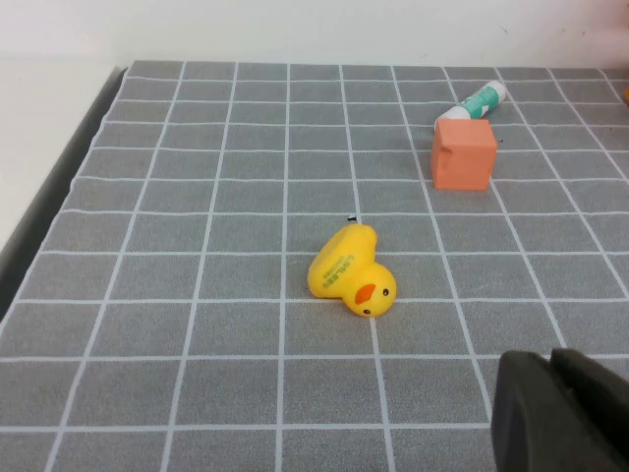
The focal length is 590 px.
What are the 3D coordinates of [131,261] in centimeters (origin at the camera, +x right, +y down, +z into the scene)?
(-10.8, 1.0, 35.8)

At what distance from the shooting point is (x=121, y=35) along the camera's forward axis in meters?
0.564

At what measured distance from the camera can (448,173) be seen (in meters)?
0.411

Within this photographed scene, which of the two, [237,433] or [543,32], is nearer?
[237,433]

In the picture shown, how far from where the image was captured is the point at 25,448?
264 millimetres

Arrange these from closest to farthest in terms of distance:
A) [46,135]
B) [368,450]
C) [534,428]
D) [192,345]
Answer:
[534,428]
[368,450]
[192,345]
[46,135]

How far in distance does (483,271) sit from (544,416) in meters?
0.278

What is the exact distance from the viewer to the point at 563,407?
0.288ft

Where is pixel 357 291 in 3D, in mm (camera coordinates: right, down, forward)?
(24, 25, 308)

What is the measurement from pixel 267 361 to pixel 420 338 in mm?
81

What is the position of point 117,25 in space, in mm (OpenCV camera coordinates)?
(-181, -204, 557)

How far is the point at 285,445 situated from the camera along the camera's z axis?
0.266m

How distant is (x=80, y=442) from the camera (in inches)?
10.52

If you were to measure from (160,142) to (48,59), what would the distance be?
0.666 feet

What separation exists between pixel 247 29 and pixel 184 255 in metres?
0.284

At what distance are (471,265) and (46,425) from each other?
0.799 feet

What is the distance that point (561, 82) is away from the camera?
55.3cm

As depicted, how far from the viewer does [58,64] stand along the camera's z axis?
0.566 meters

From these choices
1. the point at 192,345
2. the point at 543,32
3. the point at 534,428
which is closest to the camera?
the point at 534,428

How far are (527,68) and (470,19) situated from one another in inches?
3.00

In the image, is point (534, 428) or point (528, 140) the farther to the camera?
point (528, 140)

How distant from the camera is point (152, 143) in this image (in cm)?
46.0

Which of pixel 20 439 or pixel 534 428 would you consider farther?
pixel 20 439
